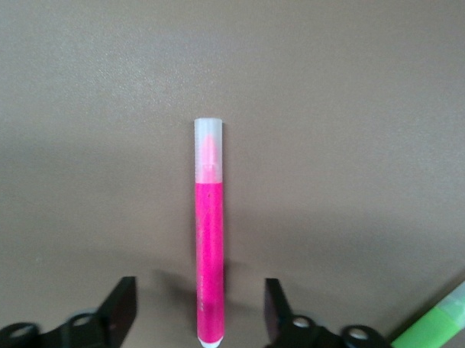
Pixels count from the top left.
Query: What is the depth value of the magenta pen? Round it. Don't use digits. Not visible? Then just say "NOT_FOUND".
Result: Seventeen centimetres
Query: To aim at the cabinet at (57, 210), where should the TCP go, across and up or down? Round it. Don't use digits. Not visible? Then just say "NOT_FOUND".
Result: NOT_FOUND
Query: Locate a green pen with one point. Not visible? Then just say "NOT_FOUND".
Result: (428, 331)
